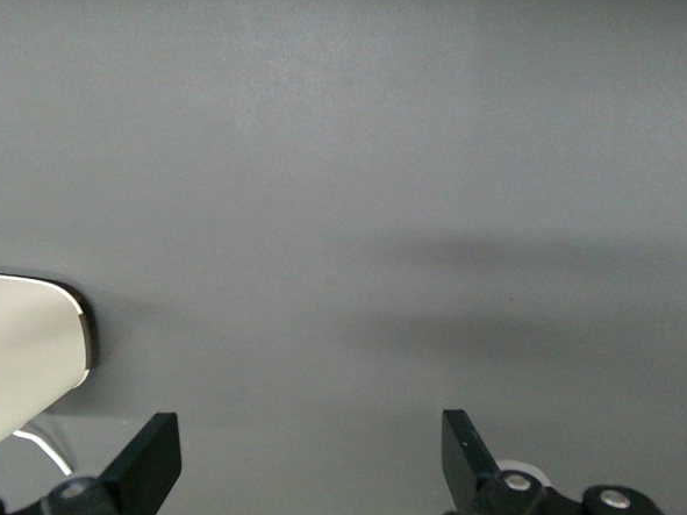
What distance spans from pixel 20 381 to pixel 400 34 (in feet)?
1.54

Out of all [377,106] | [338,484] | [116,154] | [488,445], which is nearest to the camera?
[377,106]

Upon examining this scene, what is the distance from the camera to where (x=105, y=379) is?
52.7 cm

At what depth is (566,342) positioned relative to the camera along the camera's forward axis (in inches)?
17.93

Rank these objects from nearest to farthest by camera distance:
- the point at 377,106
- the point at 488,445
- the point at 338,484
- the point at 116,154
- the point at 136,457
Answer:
the point at 136,457
the point at 377,106
the point at 116,154
the point at 488,445
the point at 338,484

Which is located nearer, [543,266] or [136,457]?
[136,457]

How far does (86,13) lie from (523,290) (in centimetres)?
49.8

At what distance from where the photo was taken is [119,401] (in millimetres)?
533

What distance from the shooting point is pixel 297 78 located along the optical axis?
1.382 feet

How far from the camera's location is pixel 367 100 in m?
0.42

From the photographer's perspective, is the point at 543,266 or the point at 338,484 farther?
the point at 338,484

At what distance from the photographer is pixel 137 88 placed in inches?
17.29

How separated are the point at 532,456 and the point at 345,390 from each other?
0.22 m

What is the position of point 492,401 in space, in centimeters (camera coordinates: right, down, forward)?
(16.0, 15.5, 48.0)

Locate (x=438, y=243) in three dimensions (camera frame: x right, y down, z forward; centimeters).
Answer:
(9.4, -1.3, 44.5)

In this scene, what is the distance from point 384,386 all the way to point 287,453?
0.485 feet

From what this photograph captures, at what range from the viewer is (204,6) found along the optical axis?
16.33 inches

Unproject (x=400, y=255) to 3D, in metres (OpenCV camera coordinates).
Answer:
(0.057, -0.002, 0.452)

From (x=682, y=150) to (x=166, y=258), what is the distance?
506 millimetres

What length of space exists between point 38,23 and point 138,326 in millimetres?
316

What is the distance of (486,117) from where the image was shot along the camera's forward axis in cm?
41.2

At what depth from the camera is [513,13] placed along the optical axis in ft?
1.28

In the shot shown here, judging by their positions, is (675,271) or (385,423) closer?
(675,271)
